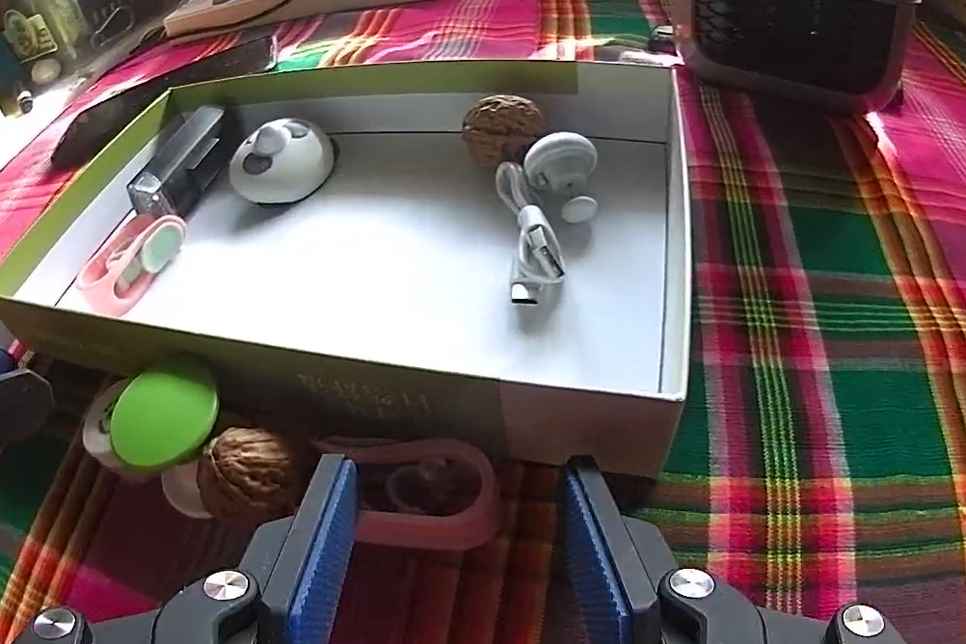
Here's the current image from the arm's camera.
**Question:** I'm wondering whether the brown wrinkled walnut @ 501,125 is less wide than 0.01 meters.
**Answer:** no

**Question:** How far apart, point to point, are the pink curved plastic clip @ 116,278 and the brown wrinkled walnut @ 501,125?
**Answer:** roughly 0.151 meters

